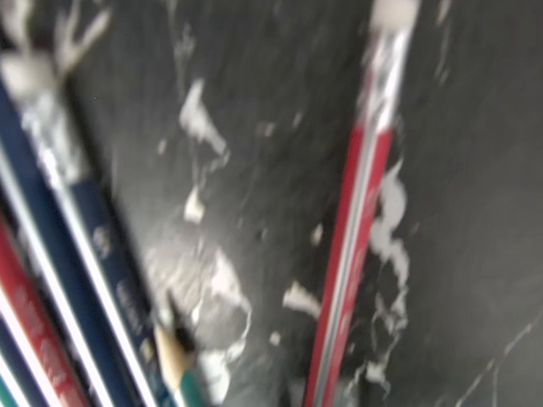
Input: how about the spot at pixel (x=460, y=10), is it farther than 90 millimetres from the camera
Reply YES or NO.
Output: NO
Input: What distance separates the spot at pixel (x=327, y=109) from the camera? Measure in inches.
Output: around 2.6 inches
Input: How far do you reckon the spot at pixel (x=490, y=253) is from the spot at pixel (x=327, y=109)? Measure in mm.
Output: around 47 millimetres
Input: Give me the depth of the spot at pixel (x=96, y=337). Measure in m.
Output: around 0.085 metres
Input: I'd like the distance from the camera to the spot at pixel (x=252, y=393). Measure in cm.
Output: around 9.2 centimetres
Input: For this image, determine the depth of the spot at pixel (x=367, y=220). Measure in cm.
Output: around 6.9 centimetres
